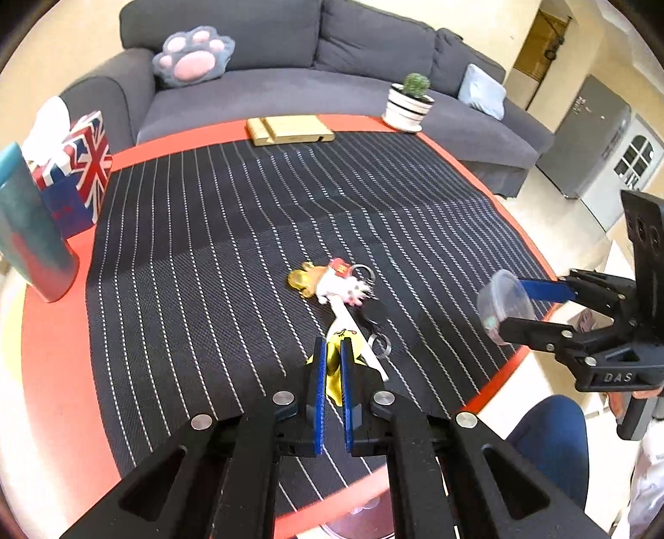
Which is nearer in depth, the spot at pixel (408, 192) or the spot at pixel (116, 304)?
The spot at pixel (116, 304).
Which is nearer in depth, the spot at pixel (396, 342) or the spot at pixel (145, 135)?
The spot at pixel (396, 342).
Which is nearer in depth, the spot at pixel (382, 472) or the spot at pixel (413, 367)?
The spot at pixel (382, 472).
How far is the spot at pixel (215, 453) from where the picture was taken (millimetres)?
About 57 millimeters.
